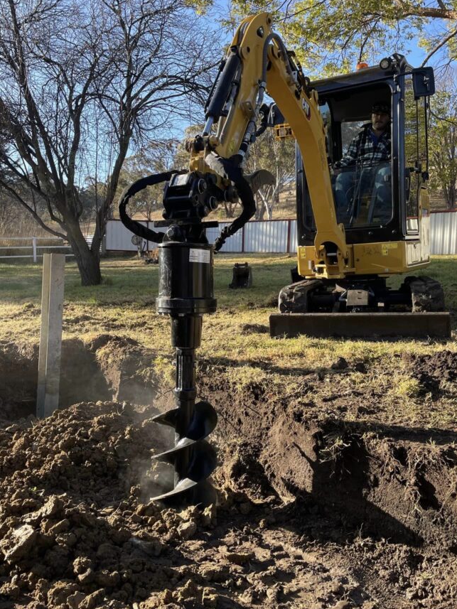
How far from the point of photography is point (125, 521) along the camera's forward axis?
3.37 metres

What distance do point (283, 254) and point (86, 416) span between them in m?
20.7

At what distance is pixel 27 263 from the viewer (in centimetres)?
2277

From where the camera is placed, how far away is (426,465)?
312cm

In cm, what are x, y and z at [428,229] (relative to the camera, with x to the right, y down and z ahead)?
(302, -113, 820)

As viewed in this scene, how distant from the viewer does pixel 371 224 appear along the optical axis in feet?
23.2

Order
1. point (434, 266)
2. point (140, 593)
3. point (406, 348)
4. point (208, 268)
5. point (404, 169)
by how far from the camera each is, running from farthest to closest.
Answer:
point (434, 266)
point (404, 169)
point (406, 348)
point (208, 268)
point (140, 593)

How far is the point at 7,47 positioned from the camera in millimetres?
10959

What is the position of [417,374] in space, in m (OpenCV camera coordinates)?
(1.61, 0.60, 4.66)

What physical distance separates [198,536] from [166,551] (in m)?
0.24

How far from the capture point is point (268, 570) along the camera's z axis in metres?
2.85

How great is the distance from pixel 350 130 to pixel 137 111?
246 inches

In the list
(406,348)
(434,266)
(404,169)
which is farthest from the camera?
(434,266)

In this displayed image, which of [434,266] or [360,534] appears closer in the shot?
[360,534]

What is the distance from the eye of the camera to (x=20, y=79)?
36.2 feet

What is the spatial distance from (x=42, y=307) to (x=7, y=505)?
245 centimetres

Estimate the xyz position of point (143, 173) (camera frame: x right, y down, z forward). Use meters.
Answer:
(-2.51, -3.88, 16.13)

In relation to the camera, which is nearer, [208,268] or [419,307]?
[208,268]

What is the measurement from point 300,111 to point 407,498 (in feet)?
14.2

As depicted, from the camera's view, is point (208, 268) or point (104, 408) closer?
point (208, 268)

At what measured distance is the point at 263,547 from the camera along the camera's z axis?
10.3 feet

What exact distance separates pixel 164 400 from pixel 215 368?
56 centimetres

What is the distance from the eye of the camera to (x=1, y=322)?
833cm
